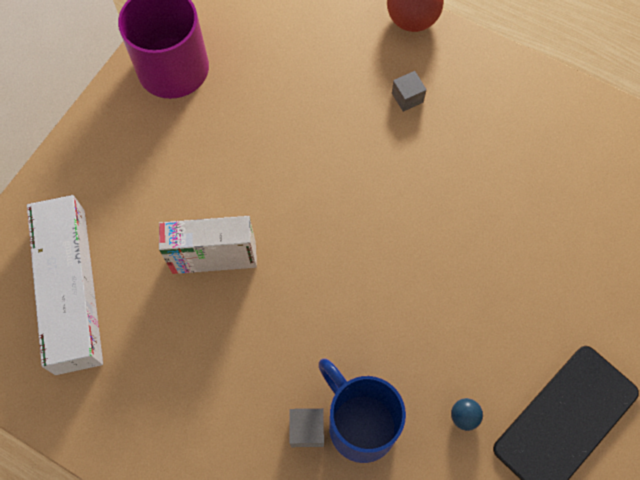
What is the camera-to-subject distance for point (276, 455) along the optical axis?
0.753 m

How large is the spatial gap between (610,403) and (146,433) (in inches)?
17.98

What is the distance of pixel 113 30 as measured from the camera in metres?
1.475

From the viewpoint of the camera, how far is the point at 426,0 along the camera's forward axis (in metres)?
0.876

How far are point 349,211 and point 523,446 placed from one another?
300mm

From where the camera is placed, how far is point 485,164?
0.866 m

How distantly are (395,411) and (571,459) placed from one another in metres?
0.178

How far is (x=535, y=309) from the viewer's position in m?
0.805

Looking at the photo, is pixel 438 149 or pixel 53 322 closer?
pixel 53 322

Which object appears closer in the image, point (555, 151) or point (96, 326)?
point (96, 326)

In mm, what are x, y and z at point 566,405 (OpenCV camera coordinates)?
(242, 162, 761)

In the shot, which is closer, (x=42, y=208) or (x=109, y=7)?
(x=42, y=208)

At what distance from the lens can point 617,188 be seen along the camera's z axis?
33.65 inches

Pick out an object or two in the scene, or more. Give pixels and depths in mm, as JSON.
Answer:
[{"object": "ball", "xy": [467, 414], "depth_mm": 736}, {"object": "mug", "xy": [363, 414], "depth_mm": 763}]

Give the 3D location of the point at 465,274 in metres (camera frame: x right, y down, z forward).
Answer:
(0.154, 0.036, 0.819)

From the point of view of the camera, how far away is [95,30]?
1.423 m

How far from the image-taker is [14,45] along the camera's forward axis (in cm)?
124.3

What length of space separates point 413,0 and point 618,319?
1.356ft
